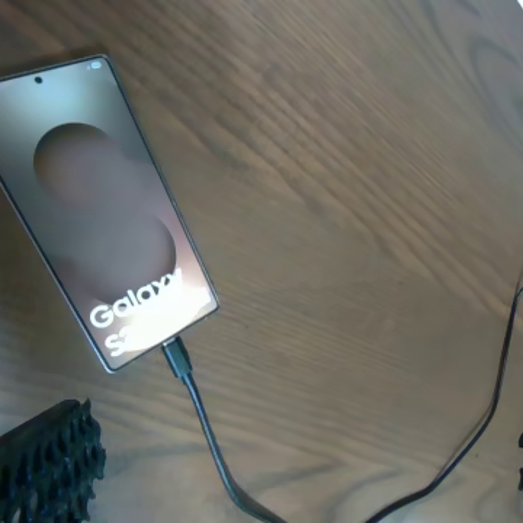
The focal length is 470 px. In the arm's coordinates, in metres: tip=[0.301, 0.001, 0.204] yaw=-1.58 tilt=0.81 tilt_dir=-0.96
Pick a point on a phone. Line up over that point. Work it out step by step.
Phone: at (47, 116)
Going straight down, the gripper lands at: (71, 318)
Error right in the image ≈ -0.012 m
Error up in the image ≈ 0.104 m
Image right, in the arm's axes = (cos(yaw), sin(yaw)) = (cos(-1.58), sin(-1.58)) = (-0.009, -1.000)
Image up, in the arm's axes = (-sin(yaw), cos(yaw)) = (1.000, -0.009)
Move = error right × image right + error up × image up = -0.012 × (-0.009, -1.000) + 0.104 × (1.000, -0.009) = (0.104, 0.011) m
Goal = tip + move = (0.301, 0.001) + (0.104, 0.011) = (0.405, 0.012) m
Distance to move = √(0.104² + 0.011²) = 0.105 m
Lined up before moving (within 0.02 m)? 0.105 ≥ 0.02, so no
